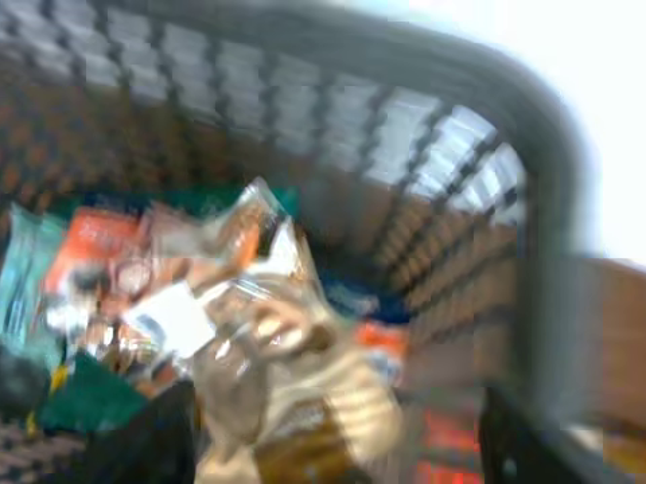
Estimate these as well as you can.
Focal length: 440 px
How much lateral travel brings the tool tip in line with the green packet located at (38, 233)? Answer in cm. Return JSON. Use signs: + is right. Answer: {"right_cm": -27.0}
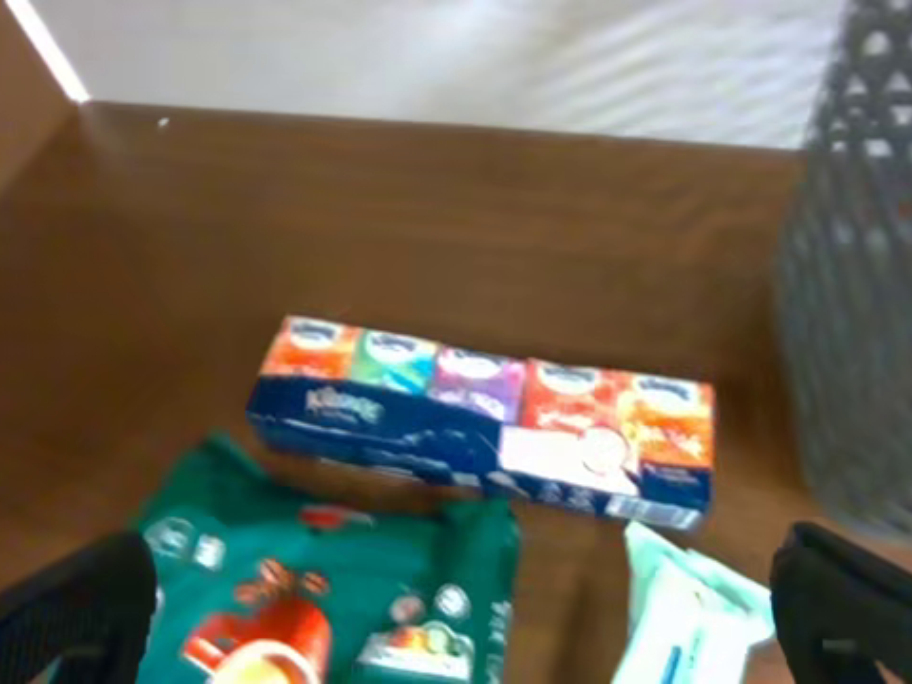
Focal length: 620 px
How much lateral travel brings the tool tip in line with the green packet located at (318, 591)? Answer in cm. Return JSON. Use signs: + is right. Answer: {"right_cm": -7.3}
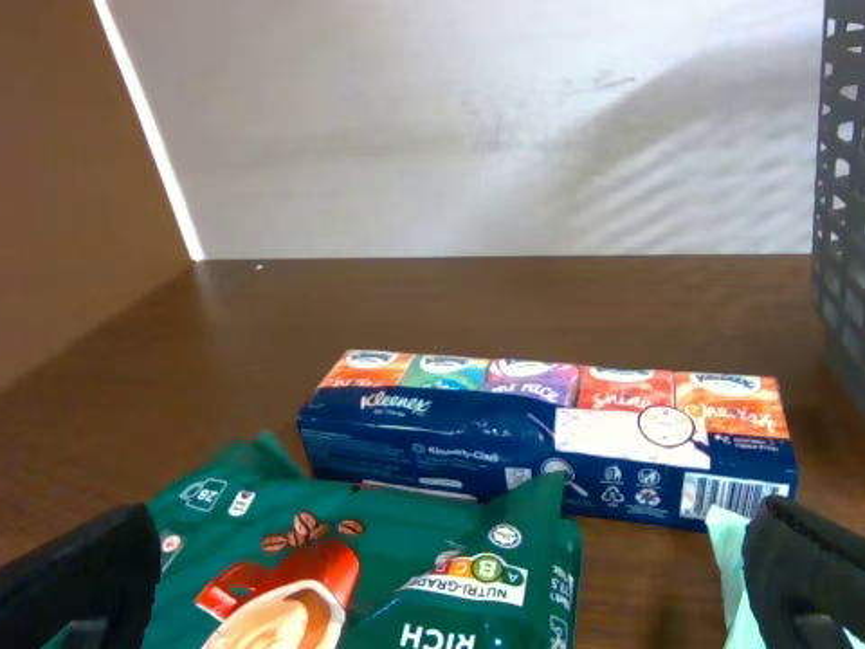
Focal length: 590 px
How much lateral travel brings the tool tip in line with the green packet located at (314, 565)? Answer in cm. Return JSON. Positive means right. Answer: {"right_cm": -5.8}
